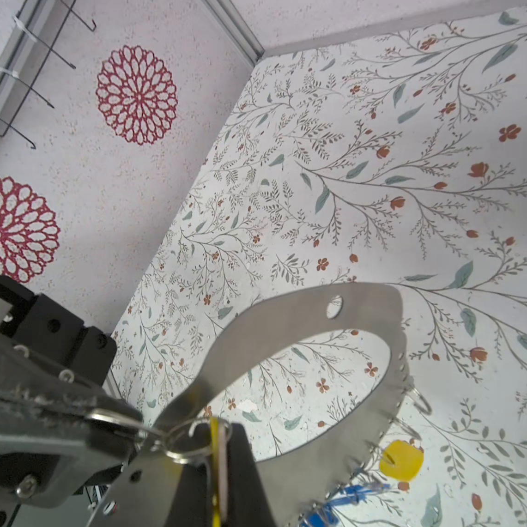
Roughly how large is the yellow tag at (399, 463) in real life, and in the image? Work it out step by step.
Actual size: about 3.1 cm
Edge pixels: (394, 478), (408, 444)
Size in the image = sqrt((408 - 394)^2 + (478 - 444)^2) = 37 px
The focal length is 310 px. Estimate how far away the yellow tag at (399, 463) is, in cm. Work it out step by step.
Depth = focal length * actual size / size in the image = 310 * 3.1 / 37 = 26.0 cm
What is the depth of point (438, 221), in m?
0.316
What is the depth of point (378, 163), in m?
0.385
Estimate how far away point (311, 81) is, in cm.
53.3
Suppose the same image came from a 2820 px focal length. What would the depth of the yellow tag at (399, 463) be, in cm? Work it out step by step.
Depth = focal length * actual size / size in the image = 2820 * 3.1 / 37 = 236.3 cm
